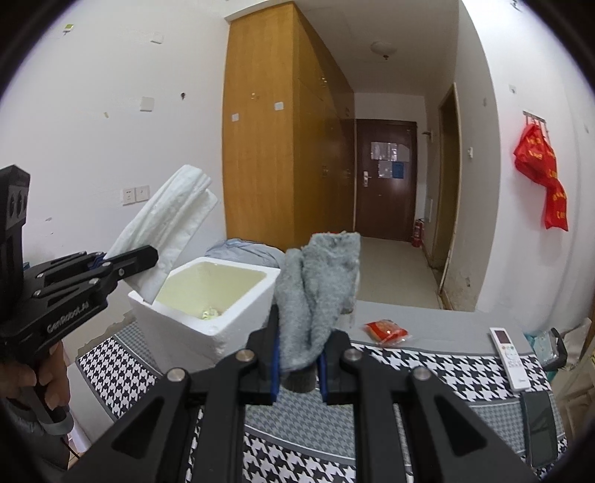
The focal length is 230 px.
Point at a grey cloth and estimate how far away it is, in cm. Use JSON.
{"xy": [315, 287], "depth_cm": 10.4}
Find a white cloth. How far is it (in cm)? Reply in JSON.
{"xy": [166, 223], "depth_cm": 16.9}
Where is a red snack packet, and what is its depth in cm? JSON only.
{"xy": [383, 331], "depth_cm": 40.2}
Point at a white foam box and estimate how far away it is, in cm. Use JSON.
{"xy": [180, 339], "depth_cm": 22.3}
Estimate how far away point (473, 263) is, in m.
1.213
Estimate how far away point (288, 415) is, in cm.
26.1
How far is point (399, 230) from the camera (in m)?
3.594
